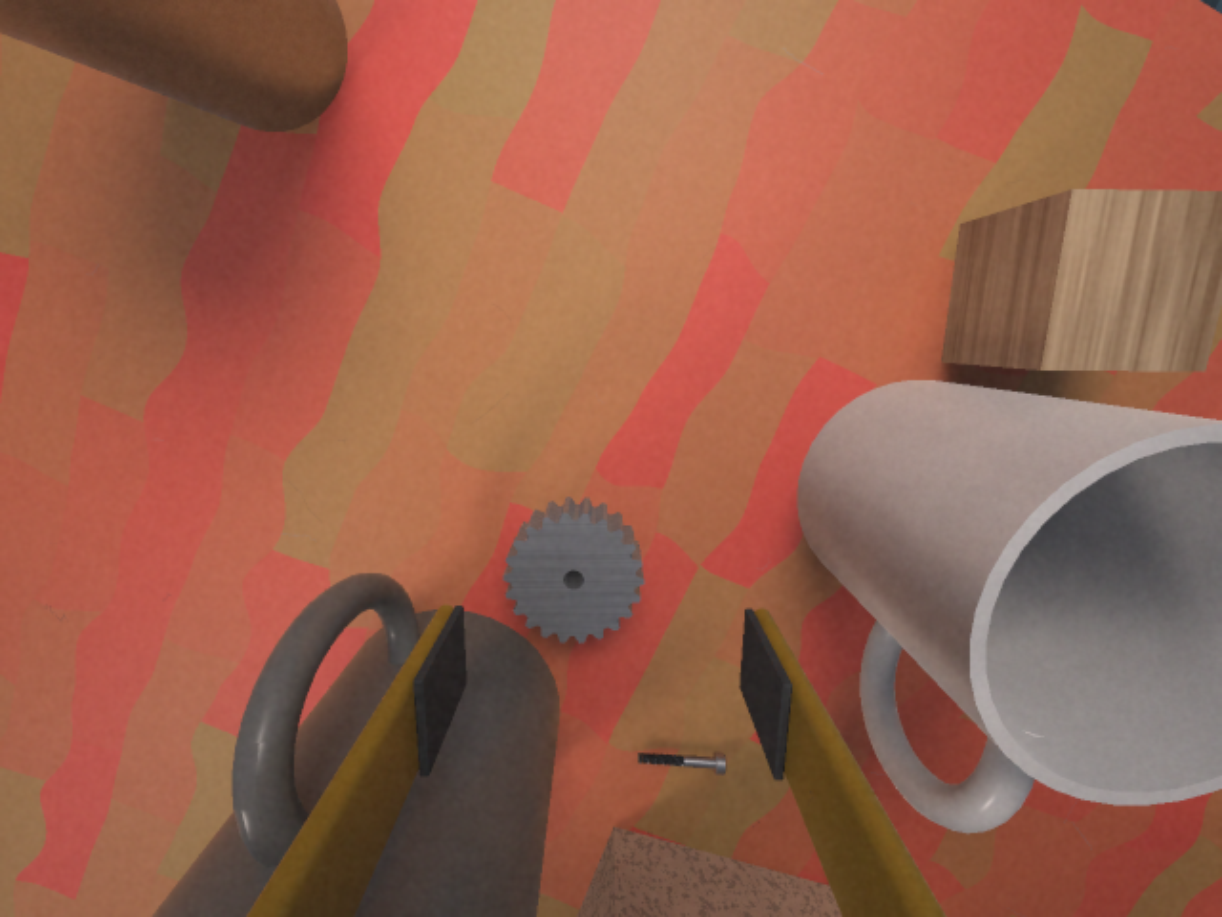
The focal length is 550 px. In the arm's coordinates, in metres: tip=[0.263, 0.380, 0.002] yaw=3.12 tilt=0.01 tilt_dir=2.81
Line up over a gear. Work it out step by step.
Gear: at (573, 551)
Spot straight below the gripper: (604, 574)
Gap right in the image ≈ -0.009 m
Gap up in the image ≈ 0.008 m
Image right, in the arm's axes = (cos(yaw), sin(yaw)) = (cos(3.12), sin(3.12)) = (-1.000, 0.022)
Image up, in the arm's axes = (-sin(yaw), cos(yaw)) = (-0.022, -1.000)
Move = gap right × image right + gap up × image up = -0.009 × (-1.000, 0.022) + 0.008 × (-0.022, -1.000) = (0.009, -0.008) m
Target = tip + move = (0.263, 0.380) + (0.009, -0.008) = (0.272, 0.372) m
Distance to move = √(0.009² + (-0.008)²) = 0.012 m
Lined up already (within 0.02 m)? 0.012 < 0.02, so yes
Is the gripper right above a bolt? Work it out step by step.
Bolt: at (686, 761)
Spot straight below the gripper: (604, 574)
Gap right in the image ≈ 0.033 m
Gap up in the image ≈ -0.080 m
Image right, in the arm's axes = (cos(yaw), sin(yaw)) = (cos(3.12), sin(3.12)) = (-1.000, 0.022)
Image up, in the arm's axes = (-sin(yaw), cos(yaw)) = (-0.022, -1.000)
Move = gap right × image right + gap up × image up = 0.033 × (-1.000, 0.022) + (-0.080) × (-0.022, -1.000) = (-0.031, 0.081) m
Target = tip + move = (0.263, 0.380) + (-0.031, 0.081) = (0.232, 0.461) m
Distance to move = √((-0.031)² + 0.081²) = 0.087 m
Lined up (within 0.02 m)? 0.087 ≥ 0.02, so no
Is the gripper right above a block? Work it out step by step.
Block: at (1089, 283)
Spot straight below the gripper: (604, 574)
Gap right in the image ≈ 0.117 m
Gap up in the image ≈ 0.089 m
Image right, in the arm's axes = (cos(yaw), sin(yaw)) = (cos(3.12), sin(3.12)) = (-1.000, 0.022)
Image up, in the arm's axes = (-sin(yaw), cos(yaw)) = (-0.022, -1.000)
Move = gap right × image right + gap up × image up = 0.117 × (-1.000, 0.022) + 0.089 × (-0.022, -1.000) = (-0.119, -0.086) m
Target = tip + move = (0.263, 0.380) + (-0.119, -0.086) = (0.144, 0.294) m
Distance to move = √((-0.119)² + (-0.086)²) = 0.147 m
Lined up (within 0.02 m)? 0.147 ≥ 0.02, so no
